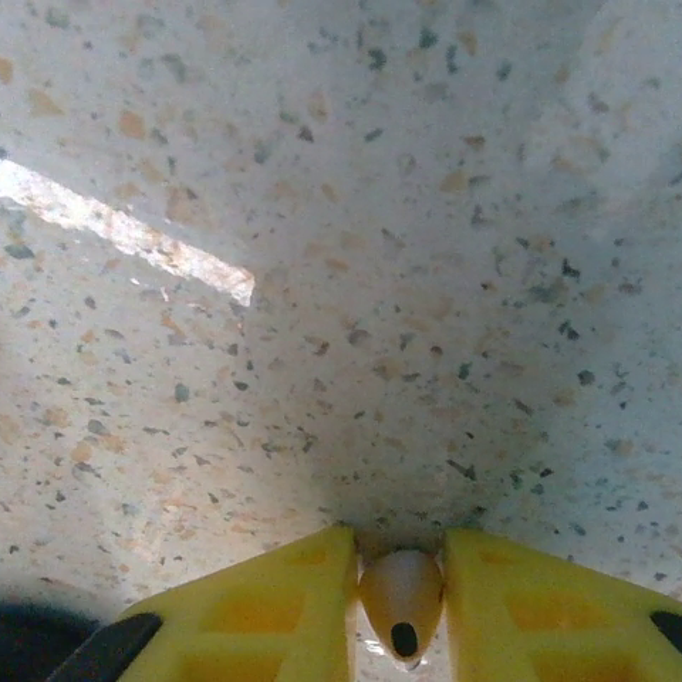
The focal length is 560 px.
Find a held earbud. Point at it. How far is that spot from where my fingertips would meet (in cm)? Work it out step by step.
Where the fingertips would meet: at (401, 553), depth ~ 9.3 cm
Held earbud: at (401, 594), depth ~ 8.7 cm
Forward = object depth - fingertip depth = 8.7 - 9.3 = -0.6 cm
Right of the fingertips ~ 0.0 cm
Down from the fingertips ~ 0.4 cm
Straight-line distance = sqrt(forward**2 + right**2 + down**2) = sqrt((-0.6)**2 + 0.0**2 + 0.4**2) = 0.7 cm
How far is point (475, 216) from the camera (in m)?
0.062
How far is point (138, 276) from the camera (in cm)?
6.8
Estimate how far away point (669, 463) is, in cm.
8.0
